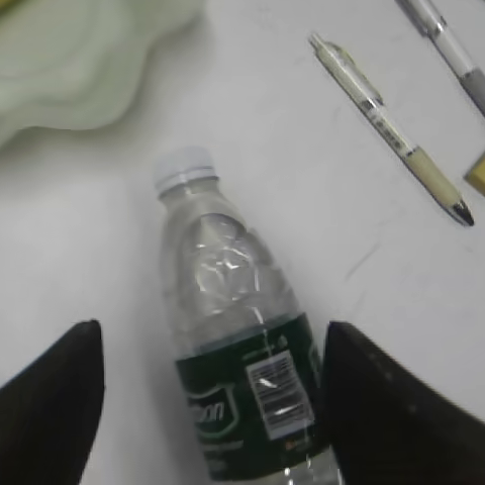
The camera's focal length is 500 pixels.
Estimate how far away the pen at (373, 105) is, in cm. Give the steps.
Physical span: about 14.8 cm
Endpoints: (314, 33), (471, 225)
Span in the image = sqrt((471 - 314)^2 + (225 - 33)^2) = 248 px
Distance from the camera = focal length * physical span / span in the image = 500 * 14.8 / 248 = 29.8 cm
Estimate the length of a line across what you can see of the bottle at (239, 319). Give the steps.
Physical span: about 6.1 cm
Endpoints: (171, 332), (298, 309)
Span in the image = sqrt((298 - 171)^2 + (332 - 309)^2) = 129 px
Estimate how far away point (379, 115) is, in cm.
29.8
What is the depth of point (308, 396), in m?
0.210
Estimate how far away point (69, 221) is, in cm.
27.2
